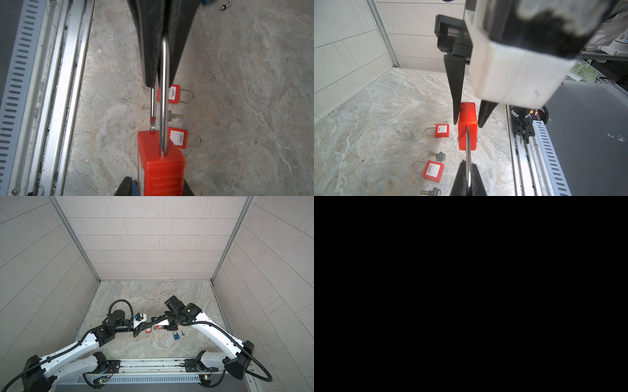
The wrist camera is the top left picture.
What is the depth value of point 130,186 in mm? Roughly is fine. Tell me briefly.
Looks like 81 mm.
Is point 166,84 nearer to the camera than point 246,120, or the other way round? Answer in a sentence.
Point 166,84 sits closer.
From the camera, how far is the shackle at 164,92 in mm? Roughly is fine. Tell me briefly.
Looks like 65 mm.
